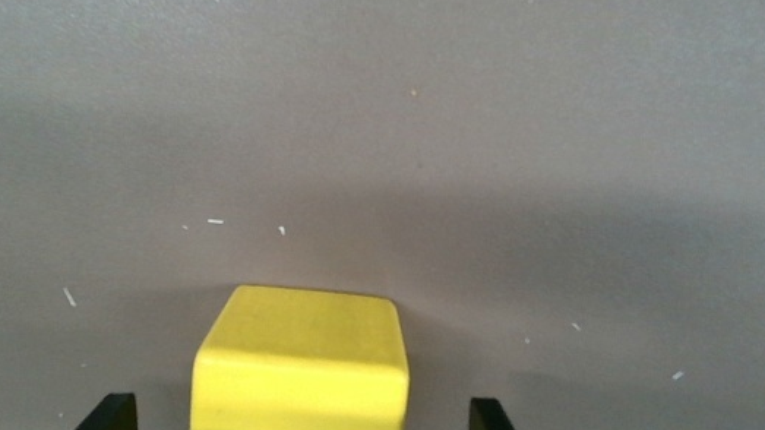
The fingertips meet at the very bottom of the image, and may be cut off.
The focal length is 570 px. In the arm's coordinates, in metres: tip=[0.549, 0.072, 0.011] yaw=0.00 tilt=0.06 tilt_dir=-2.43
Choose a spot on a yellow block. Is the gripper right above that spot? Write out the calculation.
Yellow block: pixel (299, 408)
Going straight down, the gripper lands at: (308, 411)
Offset right in the picture ≈ 0.001 m
Offset up in the picture ≈ 0.019 m
Picture right, in the arm's axes = (cos(yaw), sin(yaw)) = (cos(0.00), sin(0.00)) = (1.000, 0.000)
Picture up, in the arm's axes = (-sin(yaw), cos(yaw)) = (0.000, 1.000)
Move = offset right · picture right + offset up · picture up = 0.001 · (1.000, 0.000) + 0.019 · (0.000, 1.000) = (0.001, 0.019) m
New position = tip + move = (0.549, 0.072) + (0.001, 0.019) = (0.550, 0.091) m
Distance to move = √(0.001² + 0.019²) = 0.019 m
Lined up (within 0.02 m)? 0.019 < 0.02, so yes
